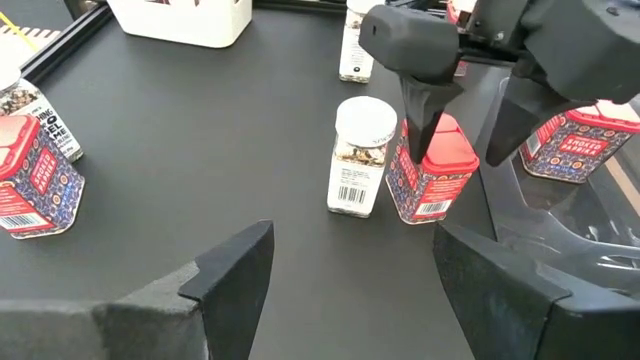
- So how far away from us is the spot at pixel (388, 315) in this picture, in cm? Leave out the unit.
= 25.5
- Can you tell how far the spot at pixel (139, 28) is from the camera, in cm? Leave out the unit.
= 47.8
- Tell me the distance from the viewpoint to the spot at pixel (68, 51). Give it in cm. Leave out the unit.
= 44.4
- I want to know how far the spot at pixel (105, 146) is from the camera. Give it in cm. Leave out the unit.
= 34.8
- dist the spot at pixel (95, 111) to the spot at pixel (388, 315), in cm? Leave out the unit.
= 39.4
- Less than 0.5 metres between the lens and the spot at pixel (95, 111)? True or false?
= true
